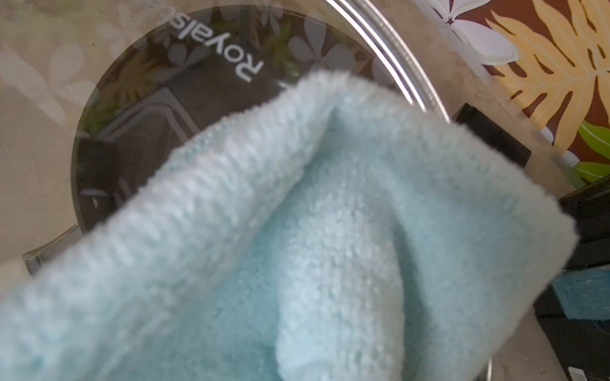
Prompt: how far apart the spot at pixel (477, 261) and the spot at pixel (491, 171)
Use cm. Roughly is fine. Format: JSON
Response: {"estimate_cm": 2}

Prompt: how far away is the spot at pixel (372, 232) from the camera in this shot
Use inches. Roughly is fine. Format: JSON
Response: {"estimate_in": 3}

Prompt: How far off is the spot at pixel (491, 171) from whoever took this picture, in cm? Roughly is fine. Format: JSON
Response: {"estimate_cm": 6}

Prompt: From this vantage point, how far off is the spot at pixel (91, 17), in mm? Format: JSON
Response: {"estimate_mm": 441}

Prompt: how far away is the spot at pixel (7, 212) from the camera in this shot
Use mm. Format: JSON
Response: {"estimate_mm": 357}

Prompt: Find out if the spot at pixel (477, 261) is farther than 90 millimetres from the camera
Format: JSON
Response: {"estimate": false}

